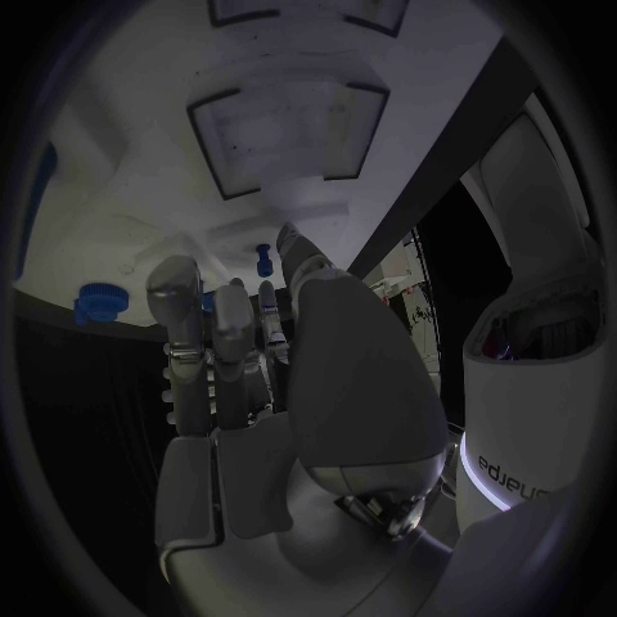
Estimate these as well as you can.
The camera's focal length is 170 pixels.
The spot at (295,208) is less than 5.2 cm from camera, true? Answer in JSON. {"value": false}
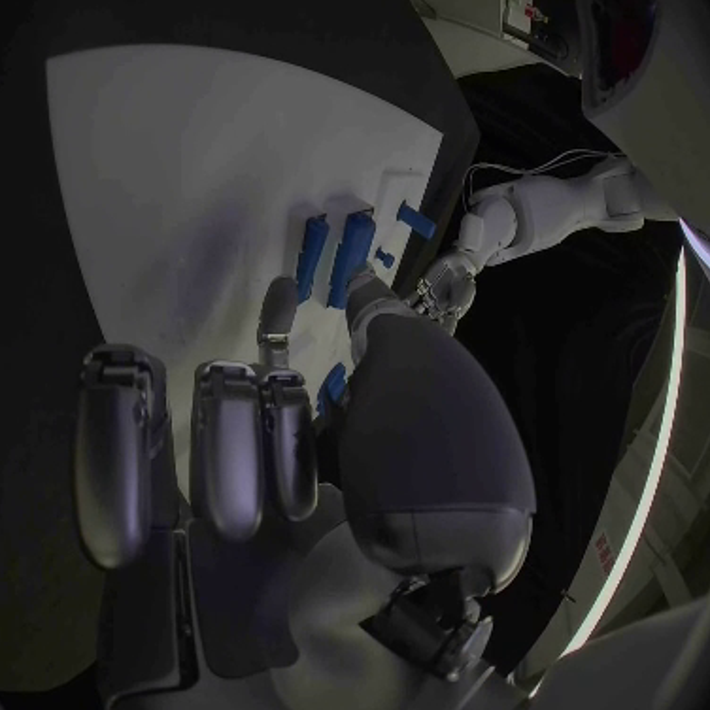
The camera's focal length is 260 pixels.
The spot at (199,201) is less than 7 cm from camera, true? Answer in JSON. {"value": false}
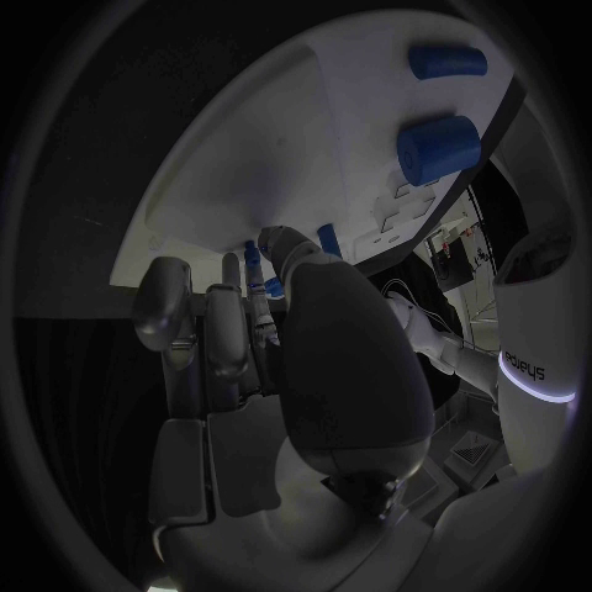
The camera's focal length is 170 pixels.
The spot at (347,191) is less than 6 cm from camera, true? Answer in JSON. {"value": false}
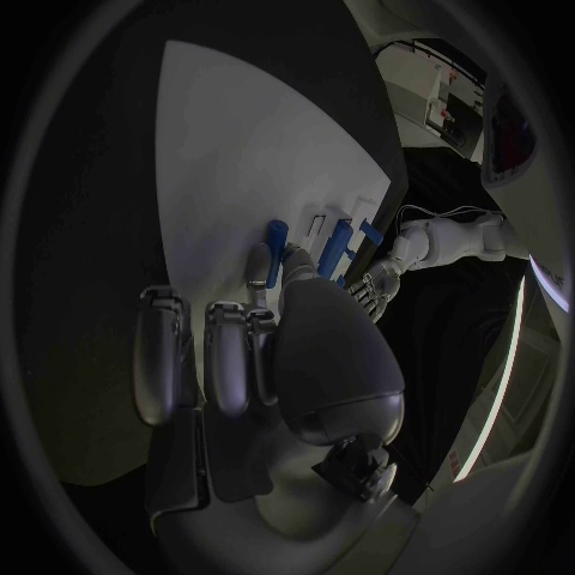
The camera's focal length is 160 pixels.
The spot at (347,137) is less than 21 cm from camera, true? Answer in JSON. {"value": true}
